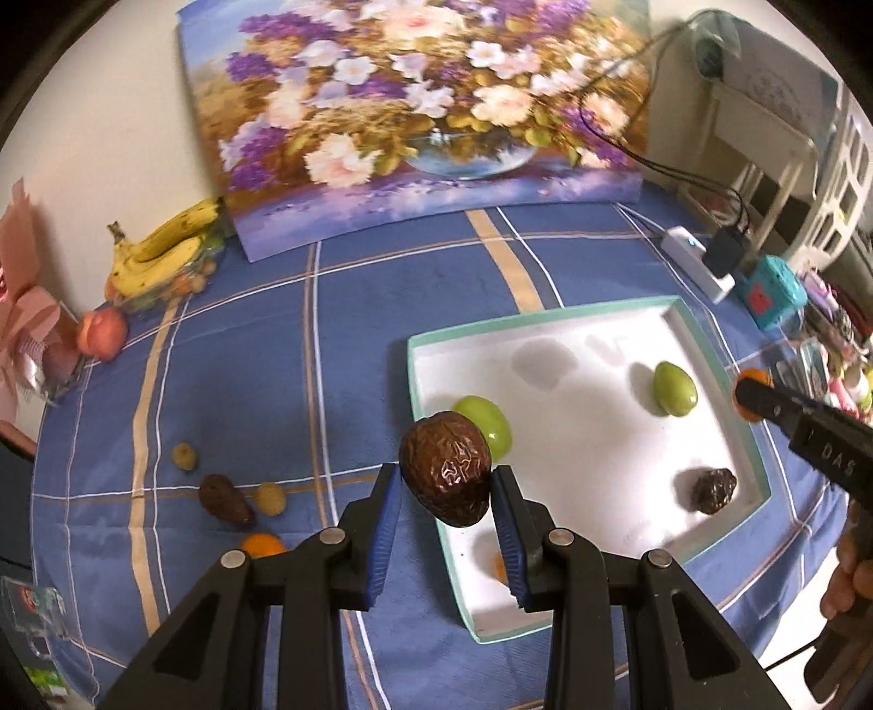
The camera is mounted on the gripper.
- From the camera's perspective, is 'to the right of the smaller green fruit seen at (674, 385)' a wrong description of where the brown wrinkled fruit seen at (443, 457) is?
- Yes
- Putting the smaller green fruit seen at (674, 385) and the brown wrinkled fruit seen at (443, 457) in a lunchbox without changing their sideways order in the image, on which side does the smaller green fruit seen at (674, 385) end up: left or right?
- Right
